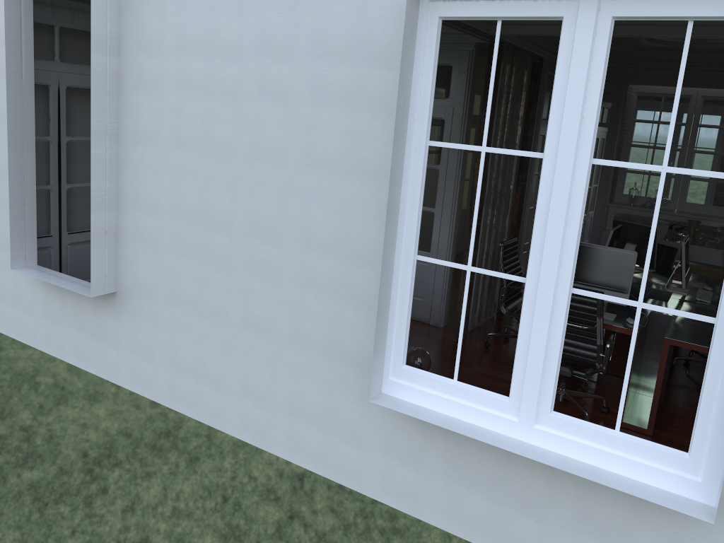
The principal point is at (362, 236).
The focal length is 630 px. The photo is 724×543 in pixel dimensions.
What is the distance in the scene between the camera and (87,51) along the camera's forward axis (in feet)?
19.8

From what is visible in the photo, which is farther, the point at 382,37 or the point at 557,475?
the point at 382,37

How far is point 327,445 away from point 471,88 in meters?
3.68

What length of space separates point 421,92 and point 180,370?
98.2 inches

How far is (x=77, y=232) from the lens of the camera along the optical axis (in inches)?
232

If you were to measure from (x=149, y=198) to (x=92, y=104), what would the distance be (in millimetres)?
681

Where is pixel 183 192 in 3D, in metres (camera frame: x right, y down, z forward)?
(-1.12, -0.28, 3.93)

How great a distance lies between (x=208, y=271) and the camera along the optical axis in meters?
3.90

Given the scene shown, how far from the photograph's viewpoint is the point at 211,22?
3.64m

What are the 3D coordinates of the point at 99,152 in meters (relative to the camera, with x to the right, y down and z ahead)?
(-1.71, -0.55, 4.09)

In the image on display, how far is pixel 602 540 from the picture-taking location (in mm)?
2816

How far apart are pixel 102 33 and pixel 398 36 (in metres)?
2.06

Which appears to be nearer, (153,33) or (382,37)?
(382,37)

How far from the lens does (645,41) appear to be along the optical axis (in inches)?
239

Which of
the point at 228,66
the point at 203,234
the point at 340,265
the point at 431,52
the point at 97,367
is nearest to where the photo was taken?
the point at 431,52

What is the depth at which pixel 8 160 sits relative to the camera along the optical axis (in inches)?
179

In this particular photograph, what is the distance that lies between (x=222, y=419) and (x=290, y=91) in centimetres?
211

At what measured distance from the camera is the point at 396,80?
3.07 metres

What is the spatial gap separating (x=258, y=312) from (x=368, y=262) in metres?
0.85

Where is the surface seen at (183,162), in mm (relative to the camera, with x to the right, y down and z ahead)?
(-1112, -458, 3901)

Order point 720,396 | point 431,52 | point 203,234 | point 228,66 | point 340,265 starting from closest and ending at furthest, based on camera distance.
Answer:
1. point 720,396
2. point 431,52
3. point 340,265
4. point 228,66
5. point 203,234

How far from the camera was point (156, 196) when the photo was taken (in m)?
4.07

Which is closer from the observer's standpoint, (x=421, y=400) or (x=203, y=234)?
(x=421, y=400)
